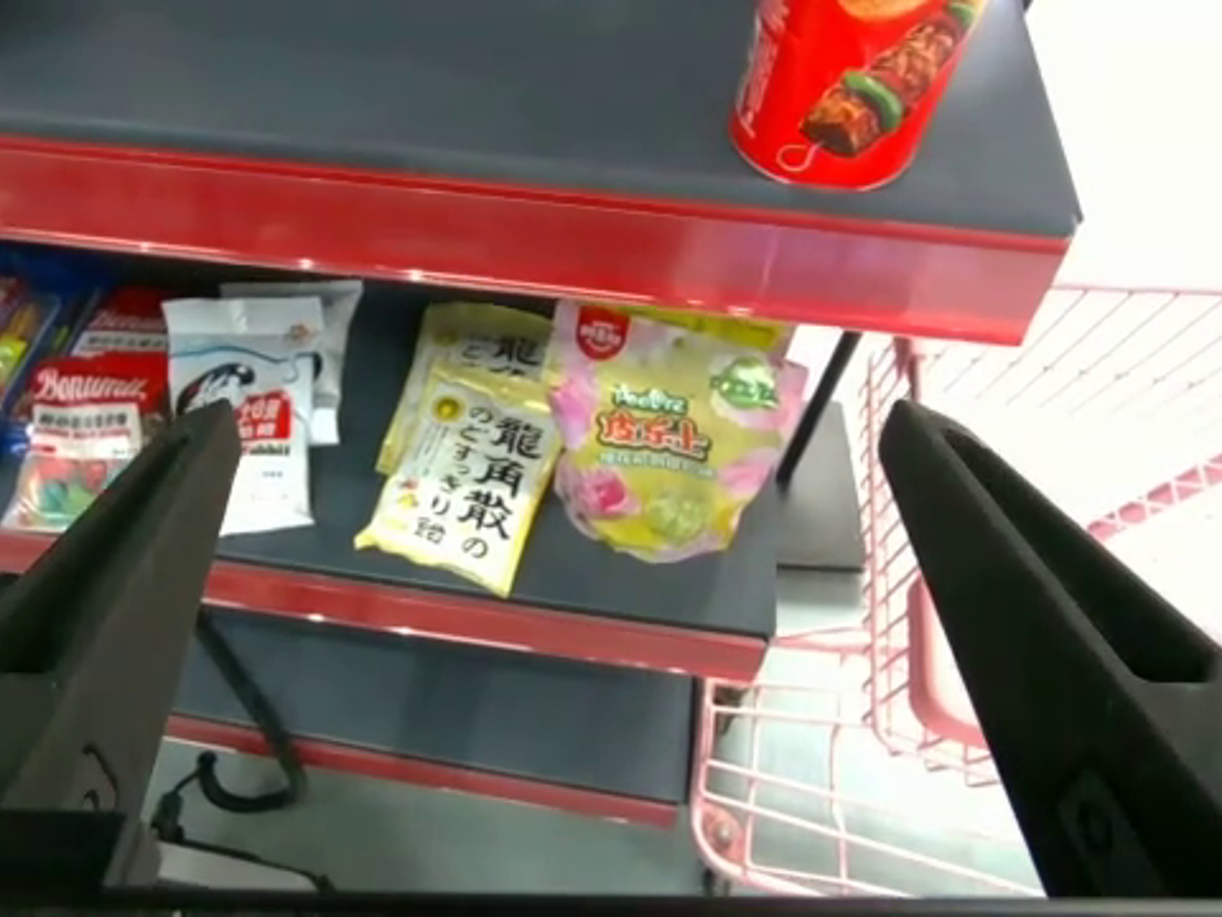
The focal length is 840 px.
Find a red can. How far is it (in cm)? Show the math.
Pixel: (854, 59)
Edges: (739, 95), (940, 95)
Size in the image = 940 − 739 = 201 px
Real size ≈ 6.2 cm
Distance from the camera = focal length × real size ÷ size in the image = 840 × 6.2 ÷ 201 = 25.9 cm
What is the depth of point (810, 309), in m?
0.307
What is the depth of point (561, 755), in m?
0.985
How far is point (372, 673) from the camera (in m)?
1.039
